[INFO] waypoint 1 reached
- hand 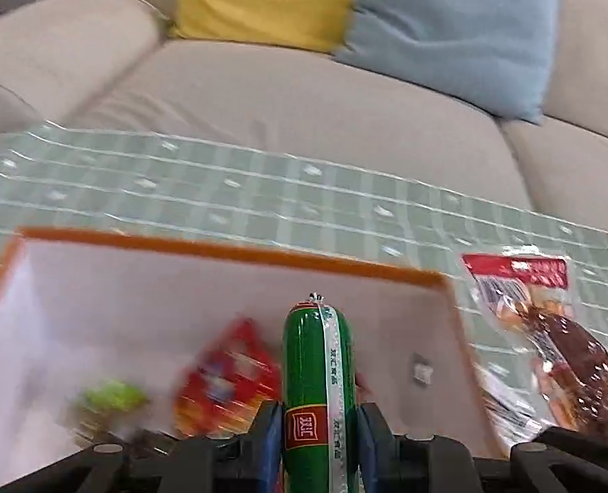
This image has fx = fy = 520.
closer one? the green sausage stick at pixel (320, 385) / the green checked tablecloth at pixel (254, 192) The green sausage stick
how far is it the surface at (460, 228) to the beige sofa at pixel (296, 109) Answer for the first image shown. 32.8 centimetres
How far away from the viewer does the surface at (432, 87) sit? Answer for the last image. 98.5 centimetres
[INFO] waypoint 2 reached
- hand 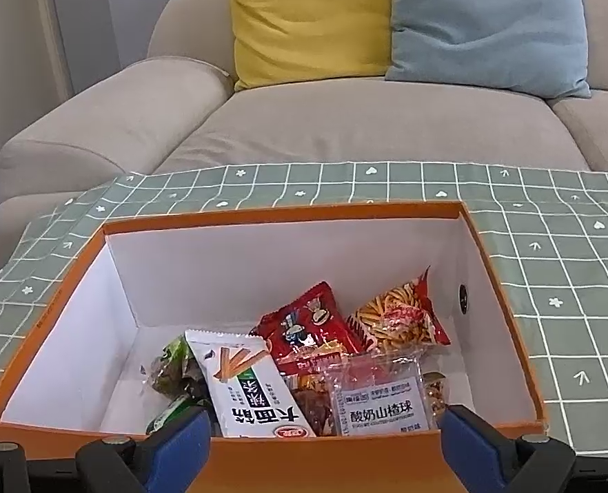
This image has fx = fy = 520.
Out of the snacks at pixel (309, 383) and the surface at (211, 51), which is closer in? The snacks at pixel (309, 383)
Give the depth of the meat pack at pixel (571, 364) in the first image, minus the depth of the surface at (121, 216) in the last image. -51.0 centimetres
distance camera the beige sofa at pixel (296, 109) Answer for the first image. 79.3 centimetres
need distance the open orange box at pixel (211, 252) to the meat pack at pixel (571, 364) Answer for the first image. 22.9 centimetres
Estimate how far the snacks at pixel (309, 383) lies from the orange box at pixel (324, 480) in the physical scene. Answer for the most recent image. 12.1 centimetres
